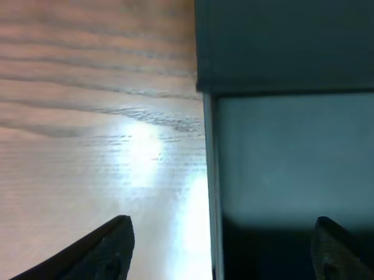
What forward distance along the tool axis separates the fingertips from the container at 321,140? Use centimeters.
9.4 cm
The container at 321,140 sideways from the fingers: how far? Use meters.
Right: 0.073 m
